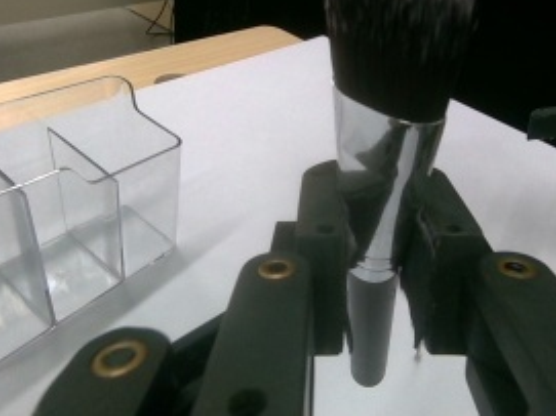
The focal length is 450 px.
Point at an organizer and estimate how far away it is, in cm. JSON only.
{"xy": [46, 257], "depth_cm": 20.5}
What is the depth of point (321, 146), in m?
0.429
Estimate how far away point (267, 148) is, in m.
0.405
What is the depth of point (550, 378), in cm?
5.0
